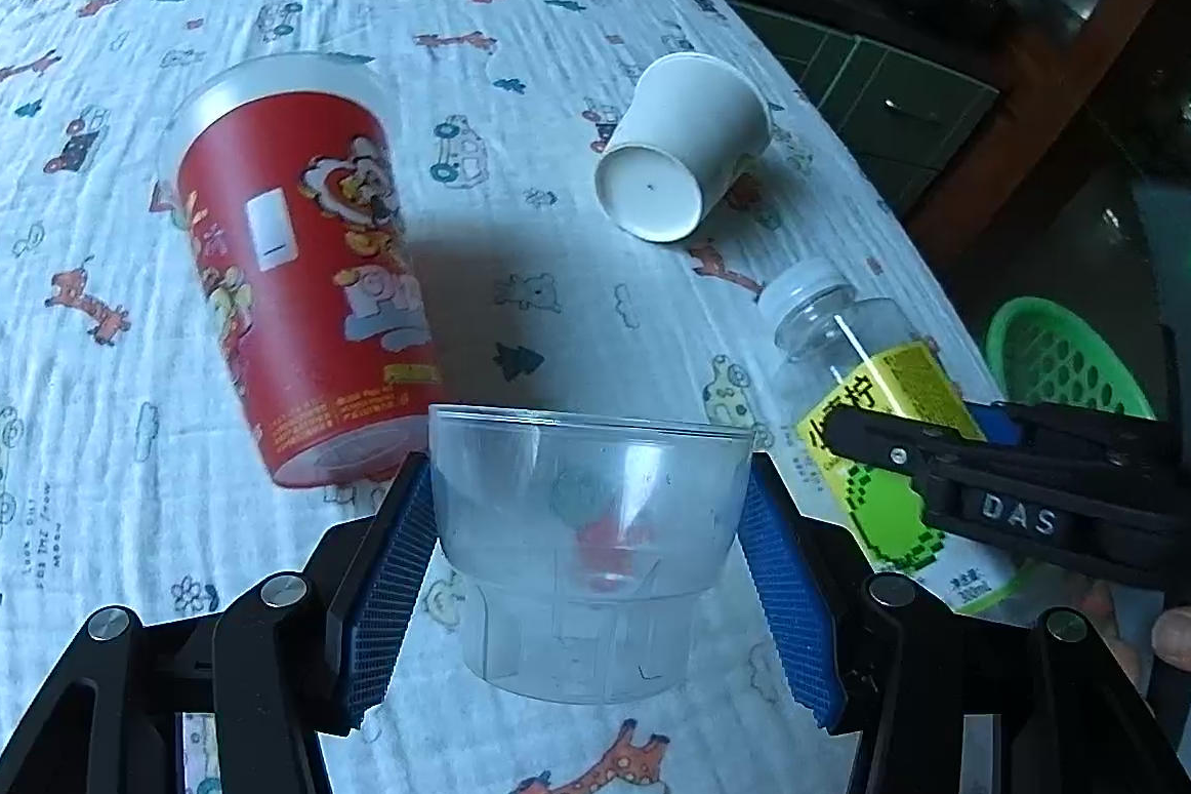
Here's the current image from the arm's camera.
[INFO] the cup at (695, 126) breadth: 0.059 meters
[INFO] the cup at (695, 126) range from camera: 0.274 meters
